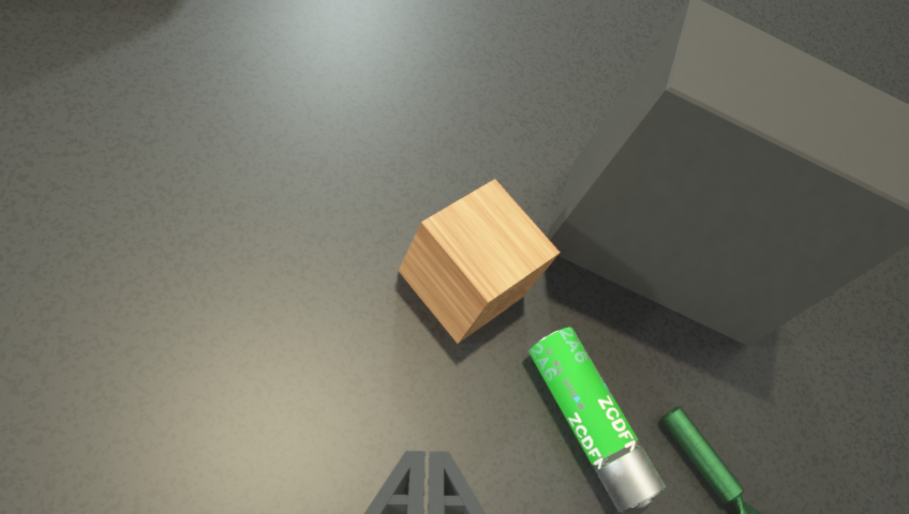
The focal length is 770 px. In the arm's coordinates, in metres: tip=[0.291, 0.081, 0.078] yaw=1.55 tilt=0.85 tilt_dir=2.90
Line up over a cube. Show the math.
Cube: at (476, 259)
Where the gripper would land, going straight down: (386, 505)
Offset right in the picture ≈ 0.016 m
Offset up in the picture ≈ 0.058 m
Picture right, in the arm's axes = (cos(yaw), sin(yaw)) = (cos(1.55), sin(1.55)) = (0.021, 1.000)
Picture up, in the arm's axes = (-sin(yaw), cos(yaw)) = (-1.000, 0.021)
Move = offset right × picture right + offset up × picture up = 0.016 × (0.021, 1.000) + 0.058 × (-1.000, 0.021) = (-0.058, 0.017) m
New position = tip + move = (0.291, 0.081) + (-0.058, 0.017) = (0.233, 0.098) m
Distance to move = √((-0.058)² + 0.017²) = 0.060 m
Lined up before the move (within 0.02 m)? 0.060 ≥ 0.02, so no
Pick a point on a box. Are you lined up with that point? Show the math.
Box: at (738, 179)
Where the gripper would land, going straight down: (386, 505)
Offset right in the picture ≈ 0.075 m
Offset up in the picture ≈ 0.073 m
Picture right, in the arm's axes = (cos(yaw), sin(yaw)) = (cos(1.55), sin(1.55)) = (0.021, 1.000)
Picture up, in the arm's axes = (-sin(yaw), cos(yaw)) = (-1.000, 0.021)
Move = offset right × picture right + offset up × picture up = 0.075 × (0.021, 1.000) + 0.073 × (-1.000, 0.021) = (-0.071, 0.077) m
New position = tip + move = (0.291, 0.081) + (-0.071, 0.077) = (0.220, 0.158) m
Distance to move = √((-0.071)² + 0.077²) = 0.105 m
Lined up (within 0.02 m)? 0.105 ≥ 0.02, so no
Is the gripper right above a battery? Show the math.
Battery: at (597, 420)
Where the gripper would land, going straight down: (386, 505)
Offset right in the picture ≈ 0.055 m
Offset up in the picture ≈ 0.023 m
Picture right, in the arm's axes = (cos(yaw), sin(yaw)) = (cos(1.55), sin(1.55)) = (0.021, 1.000)
Picture up, in the arm's axes = (-sin(yaw), cos(yaw)) = (-1.000, 0.021)
Move = offset right × picture right + offset up × picture up = 0.055 × (0.021, 1.000) + 0.023 × (-1.000, 0.021) = (-0.022, 0.055) m
New position = tip + move = (0.291, 0.081) + (-0.022, 0.055) = (0.269, 0.136) m
Distance to move = √((-0.022)² + 0.055²) = 0.059 m
Lined up (within 0.02 m)? 0.059 ≥ 0.02, so no
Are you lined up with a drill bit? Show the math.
Drill bit: at (706, 459)
Where the gripper would land, going straight down: (386, 505)
Offset right in the picture ≈ 0.091 m
Offset up in the picture ≈ 0.017 m
Picture right, in the arm's axes = (cos(yaw), sin(yaw)) = (cos(1.55), sin(1.55)) = (0.021, 1.000)
Picture up, in the arm's axes = (-sin(yaw), cos(yaw)) = (-1.000, 0.021)
Move = offset right × picture right + offset up × picture up = 0.091 × (0.021, 1.000) + 0.017 × (-1.000, 0.021) = (-0.015, 0.091) m
New position = tip + move = (0.291, 0.081) + (-0.015, 0.091) = (0.276, 0.172) m
Distance to move = √((-0.015)² + 0.091²) = 0.092 m
Lined up (within 0.02 m)? 0.092 ≥ 0.02, so no
